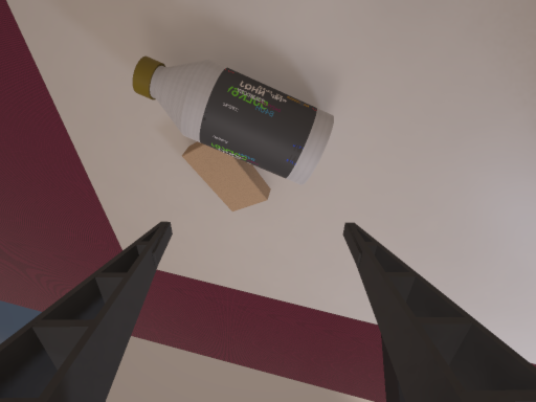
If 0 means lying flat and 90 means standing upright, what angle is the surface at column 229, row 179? 0 degrees
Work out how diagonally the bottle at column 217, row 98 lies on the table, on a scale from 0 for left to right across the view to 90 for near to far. 20 degrees
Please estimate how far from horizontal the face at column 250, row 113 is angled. 42 degrees
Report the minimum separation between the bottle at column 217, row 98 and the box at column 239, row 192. 0.6 cm
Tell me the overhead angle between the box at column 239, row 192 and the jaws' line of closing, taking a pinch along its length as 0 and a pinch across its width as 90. 55 degrees
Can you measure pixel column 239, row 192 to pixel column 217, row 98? 12.7 cm
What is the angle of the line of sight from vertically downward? 45 degrees
